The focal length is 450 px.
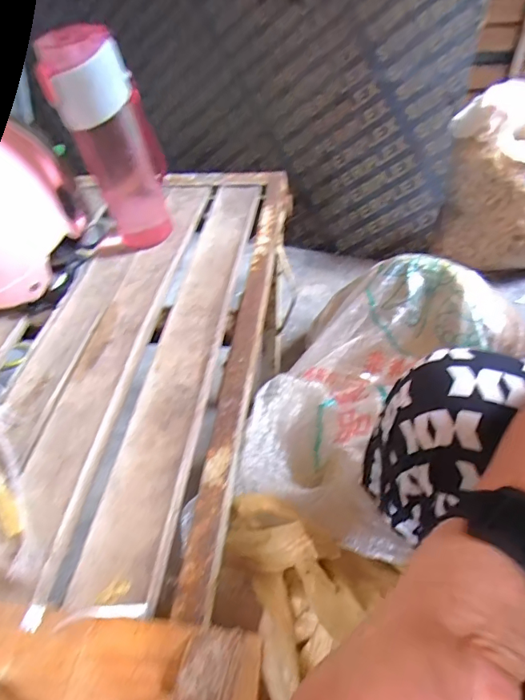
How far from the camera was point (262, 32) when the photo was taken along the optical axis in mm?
1033

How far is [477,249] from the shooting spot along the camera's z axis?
41.68 inches

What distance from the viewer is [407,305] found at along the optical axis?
750 millimetres

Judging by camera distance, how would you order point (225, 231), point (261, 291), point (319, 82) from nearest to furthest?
point (261, 291), point (225, 231), point (319, 82)

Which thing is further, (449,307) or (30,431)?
(449,307)

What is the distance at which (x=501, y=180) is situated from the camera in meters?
1.017

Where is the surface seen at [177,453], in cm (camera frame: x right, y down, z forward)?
(-6.9, 8.4, 36.5)

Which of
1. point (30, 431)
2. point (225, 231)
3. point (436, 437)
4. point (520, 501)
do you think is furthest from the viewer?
point (225, 231)

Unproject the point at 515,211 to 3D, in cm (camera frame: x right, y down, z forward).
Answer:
(57.9, -31.6, 102.4)

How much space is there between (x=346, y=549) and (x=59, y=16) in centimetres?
150.3

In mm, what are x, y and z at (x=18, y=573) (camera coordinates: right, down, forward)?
(-165, 151, 303)

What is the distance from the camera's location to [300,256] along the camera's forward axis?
49.27 inches

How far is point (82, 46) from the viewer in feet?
1.368

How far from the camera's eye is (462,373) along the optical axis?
0.318 meters

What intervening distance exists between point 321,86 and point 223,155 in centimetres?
31.4

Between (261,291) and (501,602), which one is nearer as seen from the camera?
(501,602)

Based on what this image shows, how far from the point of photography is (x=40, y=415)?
0.405m

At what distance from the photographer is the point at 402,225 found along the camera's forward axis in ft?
3.771

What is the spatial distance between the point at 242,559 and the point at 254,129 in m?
1.024

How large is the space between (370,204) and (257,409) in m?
0.733

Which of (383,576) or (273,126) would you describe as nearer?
(383,576)

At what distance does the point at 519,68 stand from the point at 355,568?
1.723 metres

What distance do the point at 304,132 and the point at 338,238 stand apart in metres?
0.280
